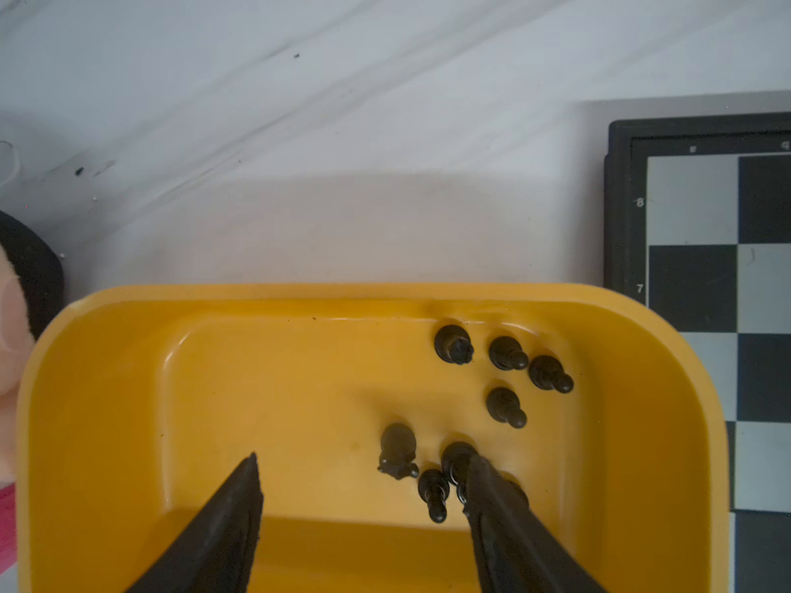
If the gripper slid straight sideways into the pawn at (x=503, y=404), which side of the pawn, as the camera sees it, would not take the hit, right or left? right
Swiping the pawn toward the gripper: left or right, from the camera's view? left
